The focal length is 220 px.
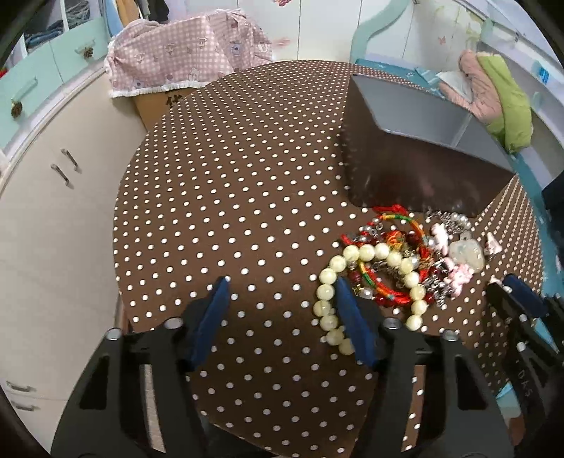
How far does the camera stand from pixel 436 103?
0.473ft

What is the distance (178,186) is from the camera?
169mm

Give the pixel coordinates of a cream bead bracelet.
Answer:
[367,278]

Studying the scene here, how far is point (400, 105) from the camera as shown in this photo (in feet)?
0.52

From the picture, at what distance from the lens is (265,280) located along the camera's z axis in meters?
0.13

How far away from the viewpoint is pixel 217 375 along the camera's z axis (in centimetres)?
9.8

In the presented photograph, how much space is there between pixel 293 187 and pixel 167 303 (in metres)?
0.12

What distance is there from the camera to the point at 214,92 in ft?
0.87

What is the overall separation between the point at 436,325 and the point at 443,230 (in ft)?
0.24

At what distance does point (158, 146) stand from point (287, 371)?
0.24 metres

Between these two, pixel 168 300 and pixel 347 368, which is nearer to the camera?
pixel 347 368

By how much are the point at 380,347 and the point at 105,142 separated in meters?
1.02

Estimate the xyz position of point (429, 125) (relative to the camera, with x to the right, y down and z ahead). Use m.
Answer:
(0.154, -0.106, 0.169)

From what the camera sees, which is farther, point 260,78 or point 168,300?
point 260,78

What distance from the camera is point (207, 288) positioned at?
0.411 ft

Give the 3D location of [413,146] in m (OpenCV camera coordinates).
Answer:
(0.075, -0.046, 0.101)

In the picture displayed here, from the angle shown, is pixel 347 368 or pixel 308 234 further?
pixel 308 234

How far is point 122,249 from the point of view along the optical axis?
5.43 inches
